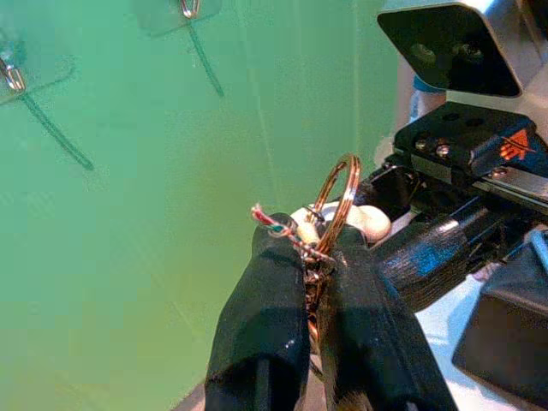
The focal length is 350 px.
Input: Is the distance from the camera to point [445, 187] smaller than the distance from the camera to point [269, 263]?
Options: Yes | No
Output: No
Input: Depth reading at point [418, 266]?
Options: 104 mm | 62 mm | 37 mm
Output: 104 mm
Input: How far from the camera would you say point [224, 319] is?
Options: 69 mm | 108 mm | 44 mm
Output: 69 mm
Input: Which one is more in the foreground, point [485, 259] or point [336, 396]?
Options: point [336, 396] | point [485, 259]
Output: point [336, 396]
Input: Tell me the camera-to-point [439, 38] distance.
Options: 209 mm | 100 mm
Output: 100 mm
